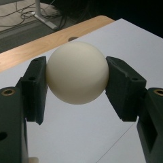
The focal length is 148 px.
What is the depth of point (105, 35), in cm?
52.4
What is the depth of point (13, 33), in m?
1.734
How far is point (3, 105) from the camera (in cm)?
6.6
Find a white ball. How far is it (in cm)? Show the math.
Pixel: (77, 73)
Opposite edges: (77, 41), (77, 104)
Apparent size = 104 - 41 = 63 px
Real size ≈ 4.5 cm
Depth = focal length * real size / apparent size = 148 * 4.5 / 63 = 10.6 cm
